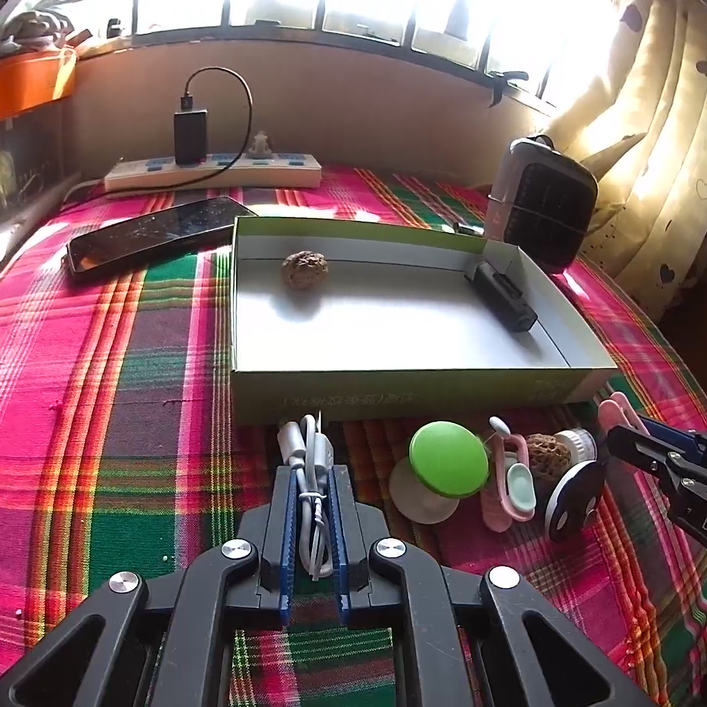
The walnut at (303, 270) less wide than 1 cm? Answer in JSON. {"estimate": false}
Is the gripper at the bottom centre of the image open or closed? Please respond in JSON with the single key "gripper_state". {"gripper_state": "closed"}
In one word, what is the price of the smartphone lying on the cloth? Unknown
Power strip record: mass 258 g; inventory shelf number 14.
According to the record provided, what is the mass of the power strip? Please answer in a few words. 258 g
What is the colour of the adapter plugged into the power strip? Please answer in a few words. It is black.
